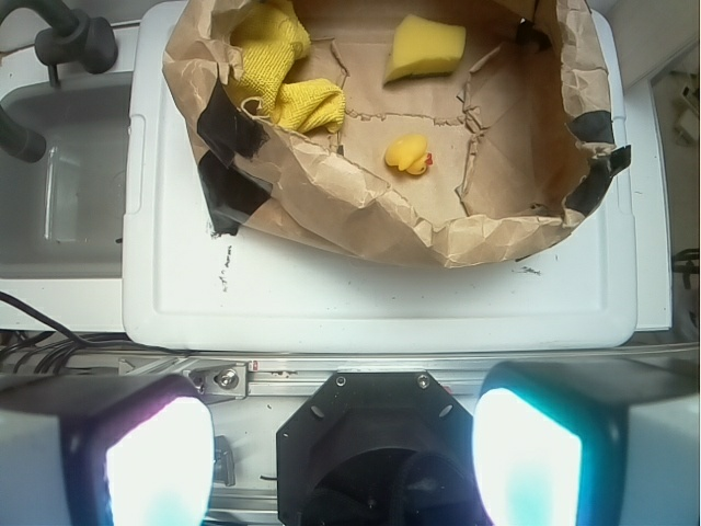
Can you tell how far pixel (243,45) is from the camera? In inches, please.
9.2 inches
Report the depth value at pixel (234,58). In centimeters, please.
20.2 centimeters
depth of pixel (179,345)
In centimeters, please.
28.3 centimeters
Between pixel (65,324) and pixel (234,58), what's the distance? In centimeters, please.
25.7 centimeters
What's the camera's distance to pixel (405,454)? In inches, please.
7.6 inches
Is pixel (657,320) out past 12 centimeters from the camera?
yes
